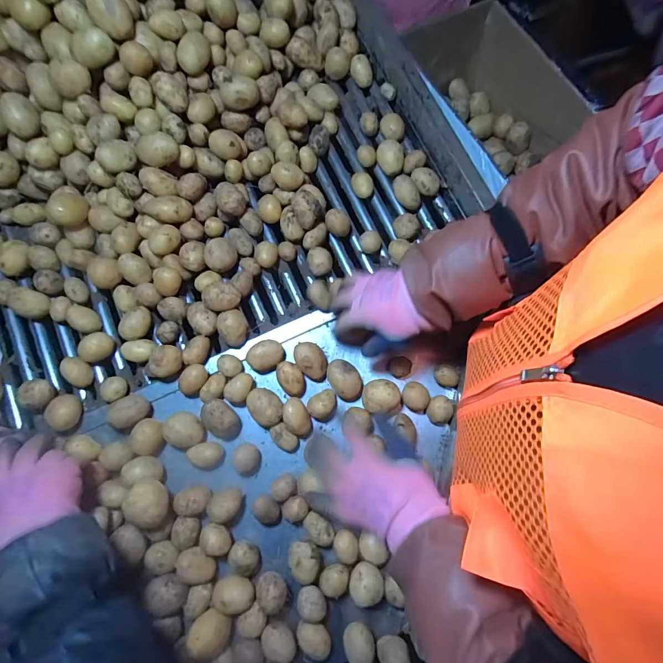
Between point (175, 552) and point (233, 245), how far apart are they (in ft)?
1.40

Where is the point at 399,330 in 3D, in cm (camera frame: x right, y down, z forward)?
(8.0, -0.2, 42.5)

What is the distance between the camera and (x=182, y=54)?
20.45 inches

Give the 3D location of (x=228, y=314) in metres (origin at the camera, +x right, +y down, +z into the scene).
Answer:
(-0.144, -0.024, 0.513)

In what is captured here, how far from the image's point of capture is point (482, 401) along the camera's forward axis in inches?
12.53

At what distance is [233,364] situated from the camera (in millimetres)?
513

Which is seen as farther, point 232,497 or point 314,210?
point 314,210

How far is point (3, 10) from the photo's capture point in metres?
0.49

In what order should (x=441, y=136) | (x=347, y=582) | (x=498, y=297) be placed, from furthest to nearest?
1. (x=441, y=136)
2. (x=347, y=582)
3. (x=498, y=297)

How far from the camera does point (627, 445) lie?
0.16 metres

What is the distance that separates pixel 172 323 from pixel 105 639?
0.35 meters

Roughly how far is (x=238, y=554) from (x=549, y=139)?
927mm

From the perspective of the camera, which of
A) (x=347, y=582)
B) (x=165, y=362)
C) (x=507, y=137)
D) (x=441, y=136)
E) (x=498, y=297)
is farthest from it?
(x=507, y=137)

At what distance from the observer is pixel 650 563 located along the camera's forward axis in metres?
0.14

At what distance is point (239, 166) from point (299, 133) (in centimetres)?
11.4

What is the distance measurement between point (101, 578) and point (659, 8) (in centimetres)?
105.9

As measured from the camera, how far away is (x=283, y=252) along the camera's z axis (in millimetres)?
563

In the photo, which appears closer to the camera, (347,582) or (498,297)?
(498,297)

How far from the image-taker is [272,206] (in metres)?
0.56

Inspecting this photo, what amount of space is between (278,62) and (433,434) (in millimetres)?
637

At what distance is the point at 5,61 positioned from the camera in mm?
485

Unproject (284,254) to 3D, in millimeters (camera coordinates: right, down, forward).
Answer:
(-72, -118, 562)

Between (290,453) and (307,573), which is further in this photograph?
(290,453)
